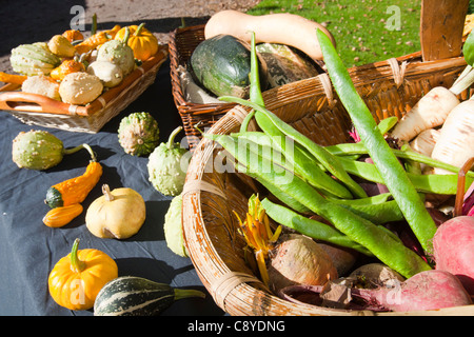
distance between the striped gourd at 137,297 and the large wicker basket at 184,106:
29.7 cm.
distance between the beetroot at 299,262 and the butternut squash at 269,30:
55.6 cm.
distance between the orange gourd at 80,277 and the flat green bean at 334,214:
34.1 cm.
the flat green bean at 334,214 - width:
2.0 cm.
required jaw opening for the beetroot at 299,262:
7.1 cm.
the flat green bean at 334,214 span:
28.9 cm.
